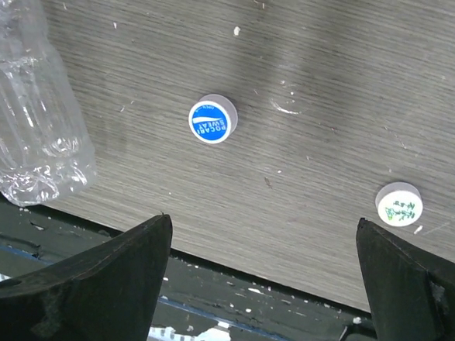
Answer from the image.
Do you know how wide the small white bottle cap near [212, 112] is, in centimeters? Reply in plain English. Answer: The small white bottle cap near [212, 112] is roughly 3.3 cm across.
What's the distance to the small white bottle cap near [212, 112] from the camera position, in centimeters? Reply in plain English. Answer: In this image, the depth of the small white bottle cap near [212, 112] is roughly 21.5 cm.
